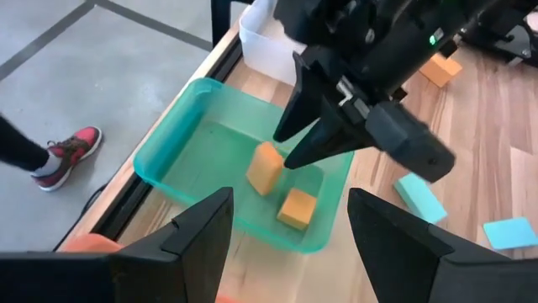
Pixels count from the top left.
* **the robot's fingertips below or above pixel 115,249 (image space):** above
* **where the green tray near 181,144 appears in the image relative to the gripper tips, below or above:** above
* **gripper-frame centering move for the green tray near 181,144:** left: 115 mm, then down: 42 mm
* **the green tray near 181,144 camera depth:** 317 mm
